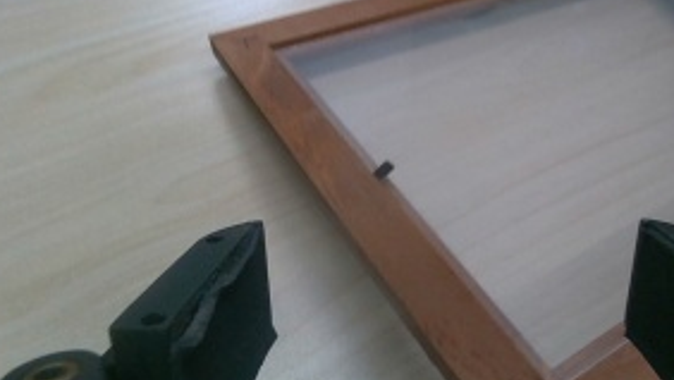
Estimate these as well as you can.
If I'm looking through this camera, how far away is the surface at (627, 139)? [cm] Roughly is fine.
22 cm.

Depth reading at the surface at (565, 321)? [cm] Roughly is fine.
17 cm.

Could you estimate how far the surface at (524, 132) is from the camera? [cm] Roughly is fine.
22 cm.

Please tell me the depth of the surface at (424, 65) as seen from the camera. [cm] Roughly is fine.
24 cm.

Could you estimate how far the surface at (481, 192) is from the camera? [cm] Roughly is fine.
20 cm.

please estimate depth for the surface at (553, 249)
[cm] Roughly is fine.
19 cm.

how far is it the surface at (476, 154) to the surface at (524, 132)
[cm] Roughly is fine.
3 cm.

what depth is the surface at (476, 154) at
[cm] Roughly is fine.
21 cm.

